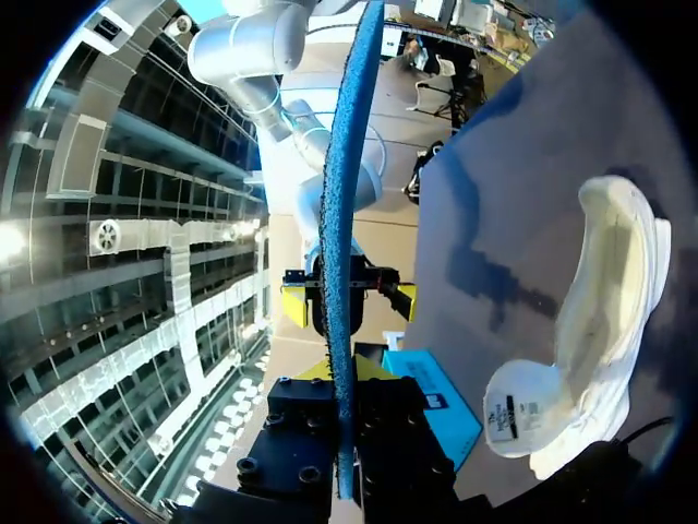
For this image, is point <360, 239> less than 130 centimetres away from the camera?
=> No
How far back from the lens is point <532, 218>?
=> From the lens, point <532, 218> is about 25.9 centimetres away.
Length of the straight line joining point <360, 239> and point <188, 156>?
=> Point <188, 156> lies at a distance from point <360, 239> of about 465.5 centimetres.
